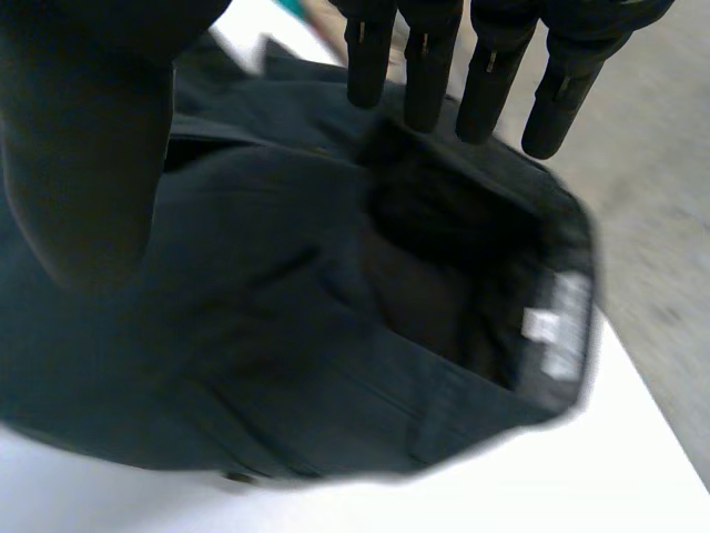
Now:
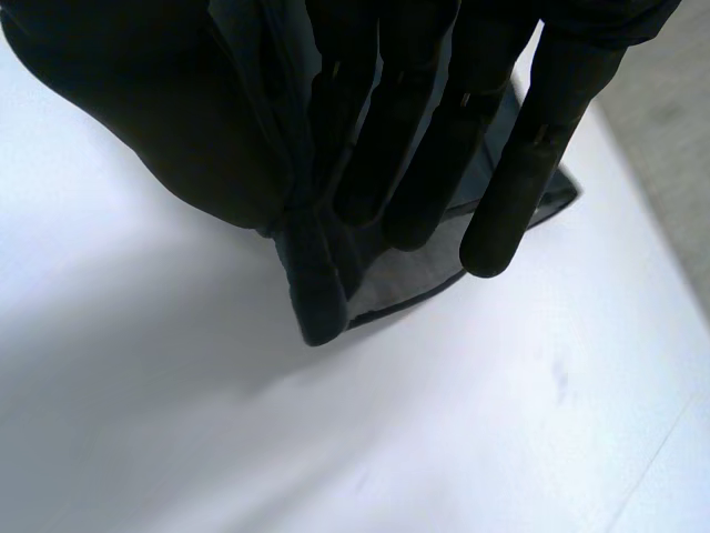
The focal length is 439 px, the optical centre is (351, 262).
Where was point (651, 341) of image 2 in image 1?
out of view
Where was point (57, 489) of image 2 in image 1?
out of view
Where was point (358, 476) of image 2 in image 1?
out of view
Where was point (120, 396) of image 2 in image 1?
out of view
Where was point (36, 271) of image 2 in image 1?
out of view
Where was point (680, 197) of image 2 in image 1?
[692, 401]
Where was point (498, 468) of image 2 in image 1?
out of view
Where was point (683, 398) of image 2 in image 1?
out of view
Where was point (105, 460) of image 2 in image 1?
out of view
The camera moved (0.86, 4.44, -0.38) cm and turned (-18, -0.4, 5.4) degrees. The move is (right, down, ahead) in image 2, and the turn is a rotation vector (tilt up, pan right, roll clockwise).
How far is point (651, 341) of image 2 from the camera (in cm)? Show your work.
Match in image 1: out of view, so can't triangulate
Estimated depth ≈ 47.1 cm
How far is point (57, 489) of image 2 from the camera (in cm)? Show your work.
Match in image 1: out of view, so can't triangulate
Estimated depth ≈ 16.0 cm
